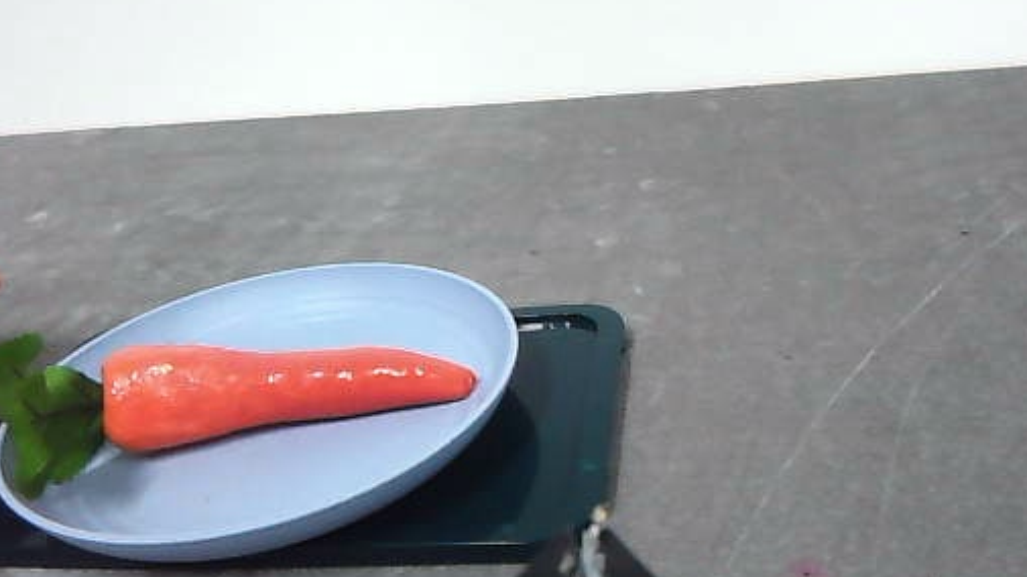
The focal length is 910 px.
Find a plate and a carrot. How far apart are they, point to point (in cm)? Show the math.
Plate: at (253, 490), depth ≈ 33.2 cm
Carrot: at (171, 397), depth ≈ 33.6 cm
Gap across the image ≈ 4.6 cm
Depth gap = 33.6 − 33.2 = 0.4 cm
Total distance = √(gap across the image² + depth gap²) = √(4.6² + 0.4²) = 4.6 cm
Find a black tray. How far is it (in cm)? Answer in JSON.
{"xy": [529, 480], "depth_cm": 32.6}
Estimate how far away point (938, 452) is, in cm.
32.4
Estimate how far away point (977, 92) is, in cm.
63.3
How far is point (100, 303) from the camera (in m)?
0.49
